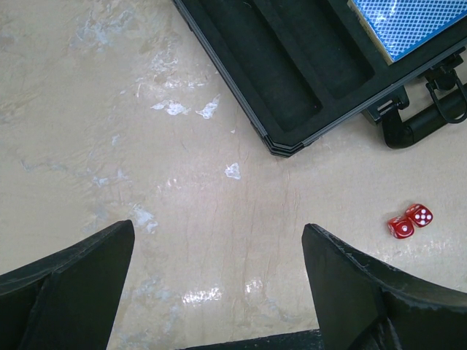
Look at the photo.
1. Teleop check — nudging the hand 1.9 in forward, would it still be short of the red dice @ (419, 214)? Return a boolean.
True
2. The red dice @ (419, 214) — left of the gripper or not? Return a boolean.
False
